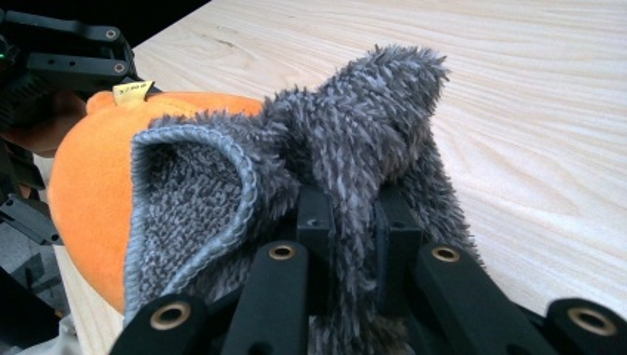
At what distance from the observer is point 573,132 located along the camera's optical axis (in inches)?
7.42

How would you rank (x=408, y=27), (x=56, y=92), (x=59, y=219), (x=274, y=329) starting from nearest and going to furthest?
(x=274, y=329)
(x=59, y=219)
(x=56, y=92)
(x=408, y=27)

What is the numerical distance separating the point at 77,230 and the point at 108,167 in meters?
0.039

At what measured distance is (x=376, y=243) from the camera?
0.081 meters

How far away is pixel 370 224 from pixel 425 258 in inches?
0.69

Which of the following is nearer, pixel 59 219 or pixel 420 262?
pixel 420 262

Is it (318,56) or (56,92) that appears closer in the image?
(56,92)

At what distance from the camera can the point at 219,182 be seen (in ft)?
0.286

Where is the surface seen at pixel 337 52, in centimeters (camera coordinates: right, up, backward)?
(2.6, 12.6, -32.0)

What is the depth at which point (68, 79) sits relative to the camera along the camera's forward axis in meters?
0.169

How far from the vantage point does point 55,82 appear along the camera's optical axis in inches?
6.69

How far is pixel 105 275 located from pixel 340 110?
106 mm

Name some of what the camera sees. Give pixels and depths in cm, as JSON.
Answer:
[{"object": "orange ball", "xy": [89, 184], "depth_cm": 10.5}]

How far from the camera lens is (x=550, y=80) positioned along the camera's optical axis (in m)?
0.219

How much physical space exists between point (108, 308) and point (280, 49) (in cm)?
29.2

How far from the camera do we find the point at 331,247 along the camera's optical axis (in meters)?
0.077

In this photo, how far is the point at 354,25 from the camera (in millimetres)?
347

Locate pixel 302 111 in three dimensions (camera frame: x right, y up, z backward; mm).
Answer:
(-3, 18, -86)
